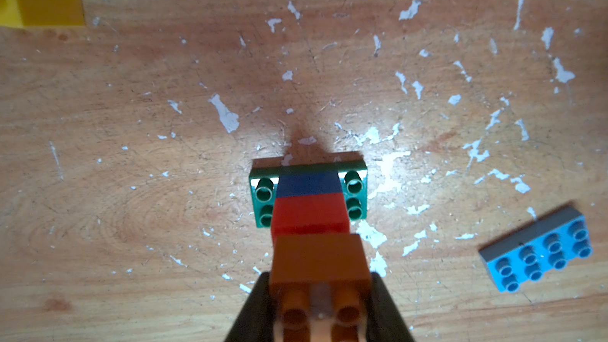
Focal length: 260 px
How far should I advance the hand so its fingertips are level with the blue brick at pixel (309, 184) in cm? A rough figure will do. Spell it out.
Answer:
Four centimetres
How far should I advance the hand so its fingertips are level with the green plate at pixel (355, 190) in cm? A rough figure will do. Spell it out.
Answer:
Five centimetres
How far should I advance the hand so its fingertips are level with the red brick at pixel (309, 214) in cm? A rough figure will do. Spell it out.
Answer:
Two centimetres
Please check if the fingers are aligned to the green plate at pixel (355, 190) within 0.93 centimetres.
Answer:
No
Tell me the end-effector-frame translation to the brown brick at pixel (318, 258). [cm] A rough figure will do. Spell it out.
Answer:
Right: zero centimetres, up: two centimetres, back: zero centimetres
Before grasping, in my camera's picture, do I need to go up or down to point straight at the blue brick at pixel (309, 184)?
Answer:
Up
